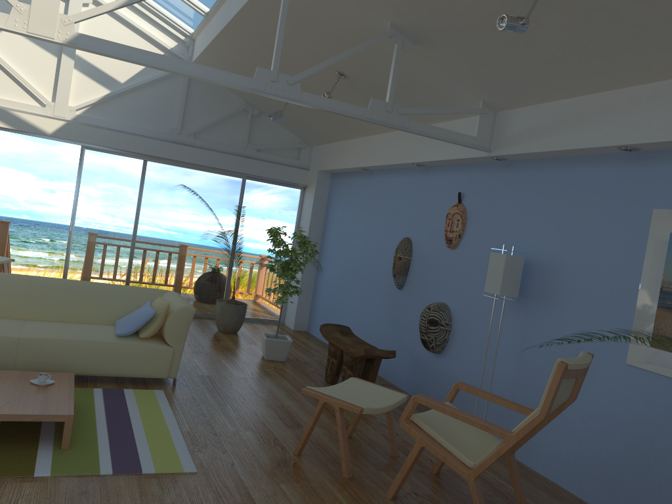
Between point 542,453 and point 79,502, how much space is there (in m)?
2.91

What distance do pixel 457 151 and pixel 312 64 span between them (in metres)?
1.65

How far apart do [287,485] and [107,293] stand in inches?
104

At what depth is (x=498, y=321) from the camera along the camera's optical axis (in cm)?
456

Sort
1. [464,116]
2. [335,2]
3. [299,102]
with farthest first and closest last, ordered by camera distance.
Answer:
1. [464,116]
2. [335,2]
3. [299,102]

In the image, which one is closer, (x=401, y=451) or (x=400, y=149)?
(x=401, y=451)

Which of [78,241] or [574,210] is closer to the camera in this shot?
[574,210]

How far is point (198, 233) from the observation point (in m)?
7.68

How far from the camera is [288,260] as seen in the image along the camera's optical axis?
6.10 meters

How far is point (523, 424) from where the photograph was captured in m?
2.90

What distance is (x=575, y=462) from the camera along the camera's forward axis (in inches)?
147

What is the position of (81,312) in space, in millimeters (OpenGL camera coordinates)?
(-2132, -502, -4866)

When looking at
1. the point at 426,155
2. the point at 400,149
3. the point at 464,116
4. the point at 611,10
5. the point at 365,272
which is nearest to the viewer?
the point at 611,10

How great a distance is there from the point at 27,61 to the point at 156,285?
303cm

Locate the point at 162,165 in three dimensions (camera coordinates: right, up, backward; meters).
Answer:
(-2.21, 1.11, -7.41)

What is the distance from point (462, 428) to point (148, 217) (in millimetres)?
5278

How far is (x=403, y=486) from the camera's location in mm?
3427

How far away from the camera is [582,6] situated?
3072mm

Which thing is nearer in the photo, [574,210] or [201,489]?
[201,489]

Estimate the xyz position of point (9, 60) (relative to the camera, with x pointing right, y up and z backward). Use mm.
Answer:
(-3732, 2194, -6653)

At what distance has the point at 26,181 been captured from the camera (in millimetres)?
12600

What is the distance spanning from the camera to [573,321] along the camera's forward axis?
3892 mm

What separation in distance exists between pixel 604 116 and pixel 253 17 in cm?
315
